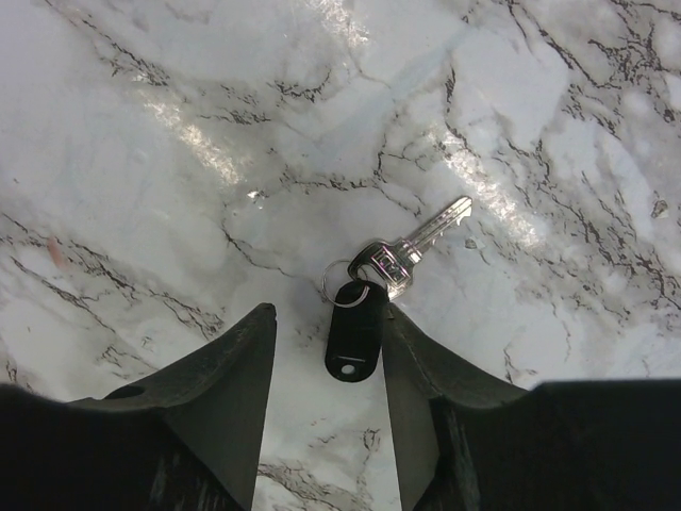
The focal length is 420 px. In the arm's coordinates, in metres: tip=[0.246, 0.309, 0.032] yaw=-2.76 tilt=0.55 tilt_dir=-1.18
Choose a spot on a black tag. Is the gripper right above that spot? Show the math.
Black tag: at (355, 334)
Going straight down, the gripper lands at: (328, 291)
Gap right in the image ≈ 0.011 m
Gap up in the image ≈ -0.018 m
Image right, in the arm's axes = (cos(yaw), sin(yaw)) = (cos(-2.76), sin(-2.76)) = (-0.928, -0.372)
Image up, in the arm's axes = (-sin(yaw), cos(yaw)) = (0.372, -0.928)
Move = gap right × image right + gap up × image up = 0.011 × (-0.928, -0.372) + (-0.018) × (0.372, -0.928) = (-0.017, 0.013) m
New position = tip + move = (0.246, 0.309) + (-0.017, 0.013) = (0.229, 0.322) m
Distance to move = √((-0.017)² + 0.013²) = 0.021 m
Lined up (within 0.02 m)? 0.021 ≥ 0.02, so no
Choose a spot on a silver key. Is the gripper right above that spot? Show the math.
Silver key: at (394, 260)
Going straight down, the gripper lands at: (328, 291)
Gap right in the image ≈ 0.026 m
Gap up in the image ≈ 0.013 m
Image right, in the arm's axes = (cos(yaw), sin(yaw)) = (cos(-2.76), sin(-2.76)) = (-0.928, -0.372)
Image up, in the arm's axes = (-sin(yaw), cos(yaw)) = (0.372, -0.928)
Move = gap right × image right + gap up × image up = 0.026 × (-0.928, -0.372) + 0.013 × (0.372, -0.928) = (-0.019, -0.022) m
New position = tip + move = (0.246, 0.309) + (-0.019, -0.022) = (0.227, 0.287) m
Distance to move = √((-0.019)² + (-0.022)²) = 0.029 m
Lined up (within 0.02 m)? 0.029 ≥ 0.02, so no
